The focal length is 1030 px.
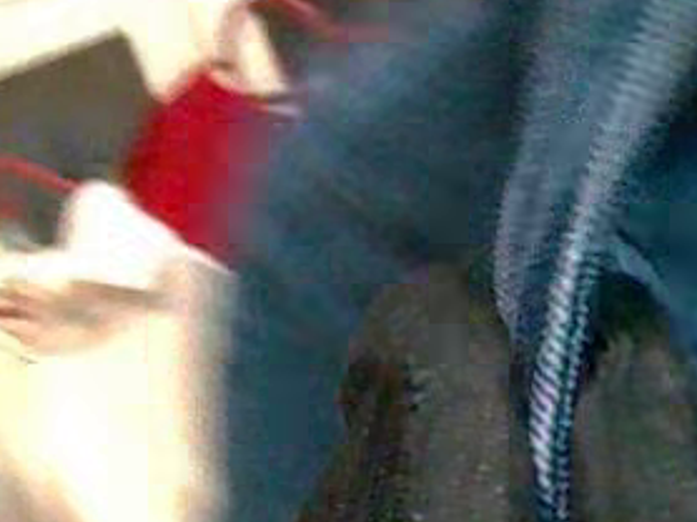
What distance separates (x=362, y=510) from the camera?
0.209 ft

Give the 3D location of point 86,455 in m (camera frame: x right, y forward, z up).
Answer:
(-0.139, 0.562, -0.104)

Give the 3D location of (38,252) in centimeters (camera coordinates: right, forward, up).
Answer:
(-15.8, 53.9, 0.5)

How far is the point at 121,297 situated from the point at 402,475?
1.473 ft

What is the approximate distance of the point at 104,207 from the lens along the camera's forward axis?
0.49 meters

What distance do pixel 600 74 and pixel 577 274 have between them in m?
0.02

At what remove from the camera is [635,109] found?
0.07 m

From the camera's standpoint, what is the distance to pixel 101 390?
21.18 inches

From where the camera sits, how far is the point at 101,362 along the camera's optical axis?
53.0 cm

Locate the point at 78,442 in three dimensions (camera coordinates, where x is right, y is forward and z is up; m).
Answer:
(-0.143, 0.561, -0.097)

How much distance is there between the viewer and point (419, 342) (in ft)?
0.24

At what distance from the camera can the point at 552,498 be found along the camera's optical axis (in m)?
0.07

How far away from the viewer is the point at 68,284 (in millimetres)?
509

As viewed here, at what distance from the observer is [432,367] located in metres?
0.07
